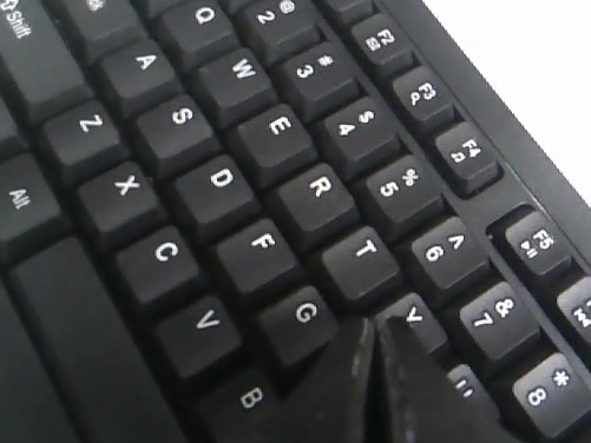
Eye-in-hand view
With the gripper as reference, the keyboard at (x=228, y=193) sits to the left.
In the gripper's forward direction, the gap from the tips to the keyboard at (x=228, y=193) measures 30 millimeters.
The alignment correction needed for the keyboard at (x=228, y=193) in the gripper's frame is 34 millimeters to the left and 33 millimeters up.
